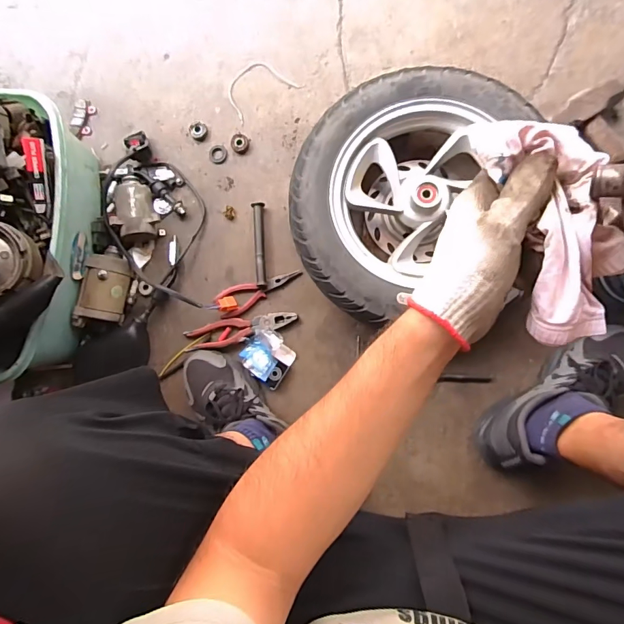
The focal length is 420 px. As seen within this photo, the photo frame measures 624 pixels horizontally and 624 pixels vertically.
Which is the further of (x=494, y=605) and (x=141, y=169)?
(x=141, y=169)

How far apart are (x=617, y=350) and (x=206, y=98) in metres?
0.788

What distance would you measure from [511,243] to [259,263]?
0.491m

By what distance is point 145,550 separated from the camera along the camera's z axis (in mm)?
299

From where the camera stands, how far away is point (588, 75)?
0.705 m

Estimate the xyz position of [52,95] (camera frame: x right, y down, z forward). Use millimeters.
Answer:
(-487, -405, 760)

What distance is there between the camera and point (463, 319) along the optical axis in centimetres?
27.9

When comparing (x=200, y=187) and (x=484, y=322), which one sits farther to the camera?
(x=200, y=187)

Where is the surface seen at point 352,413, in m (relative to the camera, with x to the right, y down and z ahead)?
(0.028, 0.071, 0.295)

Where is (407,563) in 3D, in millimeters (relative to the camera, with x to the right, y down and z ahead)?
(80, 212, 359)

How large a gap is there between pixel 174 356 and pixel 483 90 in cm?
64.3

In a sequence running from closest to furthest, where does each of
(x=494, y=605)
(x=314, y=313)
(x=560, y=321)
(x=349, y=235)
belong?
(x=560, y=321), (x=494, y=605), (x=349, y=235), (x=314, y=313)

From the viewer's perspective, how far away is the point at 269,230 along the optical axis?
0.718 m

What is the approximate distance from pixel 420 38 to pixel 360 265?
45.5 centimetres

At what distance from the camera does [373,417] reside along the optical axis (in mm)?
296

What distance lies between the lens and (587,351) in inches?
24.71

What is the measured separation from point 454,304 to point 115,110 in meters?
0.769

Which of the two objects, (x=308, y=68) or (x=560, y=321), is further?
(x=308, y=68)

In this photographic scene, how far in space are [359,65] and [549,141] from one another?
56.3 cm

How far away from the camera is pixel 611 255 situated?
0.946 ft

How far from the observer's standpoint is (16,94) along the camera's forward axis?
0.603 meters

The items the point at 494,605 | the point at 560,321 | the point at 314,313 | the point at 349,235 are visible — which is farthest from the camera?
the point at 314,313

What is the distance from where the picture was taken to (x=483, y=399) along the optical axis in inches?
26.79
